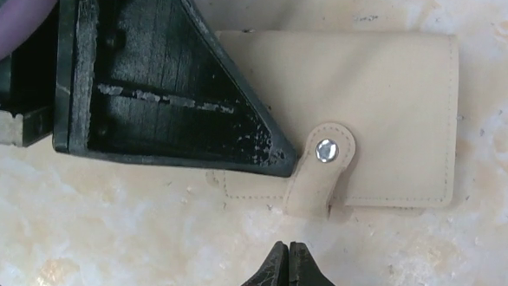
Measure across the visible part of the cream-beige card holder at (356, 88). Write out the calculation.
Physical span ≈ 7.6 cm
Opposite edges: (333, 207), (336, 33)
Apparent span = √((336 - 333)² + (207 - 33)²) = 174 px
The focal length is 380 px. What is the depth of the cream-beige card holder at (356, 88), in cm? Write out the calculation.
Distance from the camera = focal length · physical span / apparent span = 380 · 7.6 / 174 = 16.6 cm
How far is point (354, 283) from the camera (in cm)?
18.3
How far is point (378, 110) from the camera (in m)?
0.16
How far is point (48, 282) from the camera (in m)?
0.20
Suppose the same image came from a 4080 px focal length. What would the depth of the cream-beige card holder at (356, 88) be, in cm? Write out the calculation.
Distance from the camera = focal length · physical span / apparent span = 4080 · 7.6 / 174 = 178.2 cm
